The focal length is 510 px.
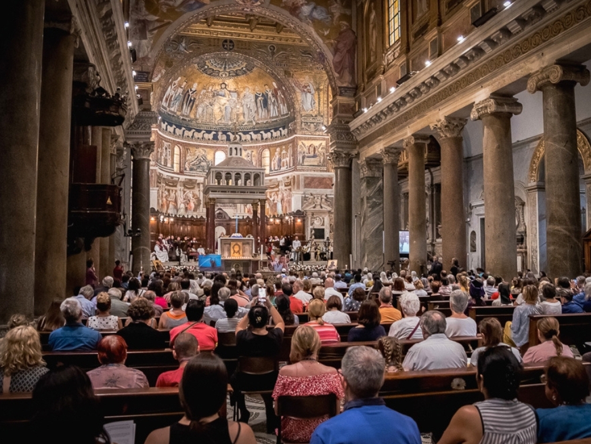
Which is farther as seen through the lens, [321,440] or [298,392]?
[298,392]

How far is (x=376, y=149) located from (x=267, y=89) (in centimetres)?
1925

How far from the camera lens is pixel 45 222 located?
8.61 meters

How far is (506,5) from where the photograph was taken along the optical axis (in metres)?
11.9

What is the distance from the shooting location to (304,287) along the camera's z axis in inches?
384

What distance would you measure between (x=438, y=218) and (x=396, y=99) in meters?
8.37

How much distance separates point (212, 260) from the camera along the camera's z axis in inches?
974

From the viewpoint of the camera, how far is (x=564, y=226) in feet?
35.9

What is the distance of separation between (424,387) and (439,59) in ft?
44.3

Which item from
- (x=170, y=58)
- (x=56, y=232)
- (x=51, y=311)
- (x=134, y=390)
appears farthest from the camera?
(x=170, y=58)

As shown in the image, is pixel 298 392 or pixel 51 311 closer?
pixel 298 392

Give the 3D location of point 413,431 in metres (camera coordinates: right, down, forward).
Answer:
(0.52, 0.91, 2.20)

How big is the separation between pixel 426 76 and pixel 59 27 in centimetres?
1083

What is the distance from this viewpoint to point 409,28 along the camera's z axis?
18103mm

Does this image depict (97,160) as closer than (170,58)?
Yes

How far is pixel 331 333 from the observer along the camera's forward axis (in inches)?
204

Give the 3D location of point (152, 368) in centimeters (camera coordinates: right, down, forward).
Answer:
(-130, 133, 468)

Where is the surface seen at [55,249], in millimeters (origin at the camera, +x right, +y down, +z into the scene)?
(-3966, 449, 8553)

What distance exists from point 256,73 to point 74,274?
28540 mm

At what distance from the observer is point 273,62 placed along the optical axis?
106ft

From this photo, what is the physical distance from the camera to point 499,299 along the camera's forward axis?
28.3 ft

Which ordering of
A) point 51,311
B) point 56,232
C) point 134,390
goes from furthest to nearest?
1. point 56,232
2. point 51,311
3. point 134,390

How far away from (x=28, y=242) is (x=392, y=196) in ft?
51.6
